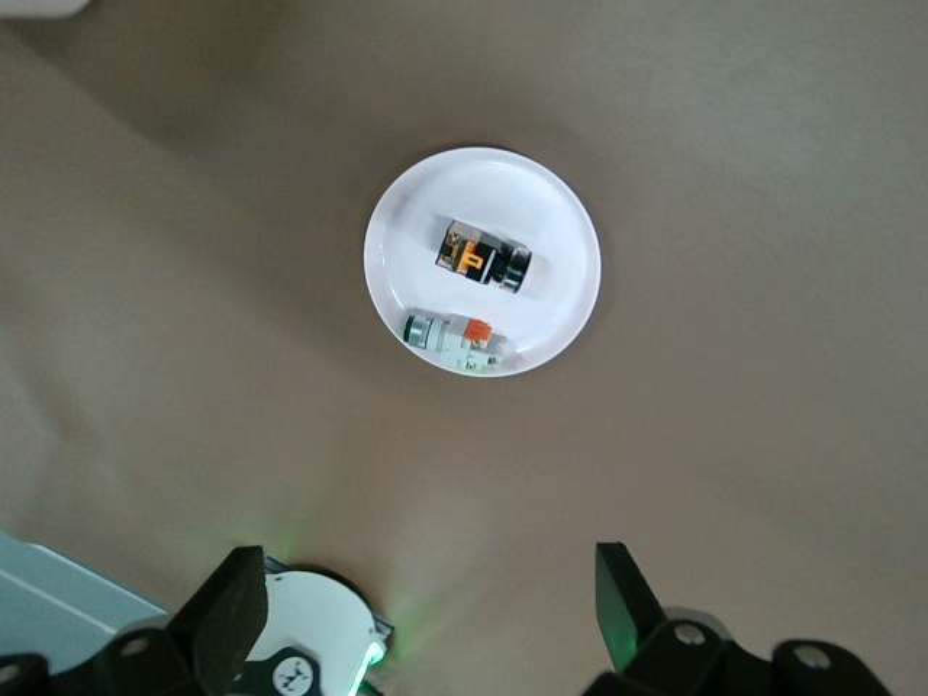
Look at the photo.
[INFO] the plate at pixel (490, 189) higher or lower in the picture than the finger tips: higher
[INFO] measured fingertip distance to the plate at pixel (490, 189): 30.7 centimetres
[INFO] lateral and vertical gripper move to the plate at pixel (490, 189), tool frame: 3.0 centimetres to the right / 14.8 centimetres up
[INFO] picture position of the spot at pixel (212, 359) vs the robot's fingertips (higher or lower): higher
